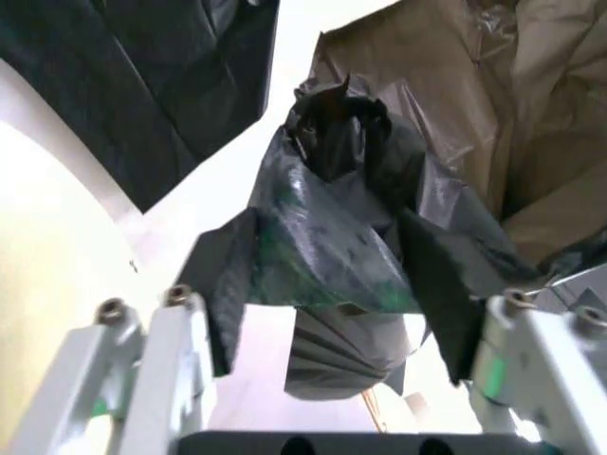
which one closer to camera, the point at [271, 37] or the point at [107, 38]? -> The point at [107, 38]
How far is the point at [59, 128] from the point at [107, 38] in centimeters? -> Approx. 14.2 centimeters
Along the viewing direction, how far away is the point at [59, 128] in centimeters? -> Approx. 45.6 centimeters
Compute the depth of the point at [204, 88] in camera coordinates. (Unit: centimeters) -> Approx. 49.6 centimeters
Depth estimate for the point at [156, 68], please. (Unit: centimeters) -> Approx. 44.8 centimeters
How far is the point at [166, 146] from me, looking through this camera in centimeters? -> Approx. 51.7 centimeters
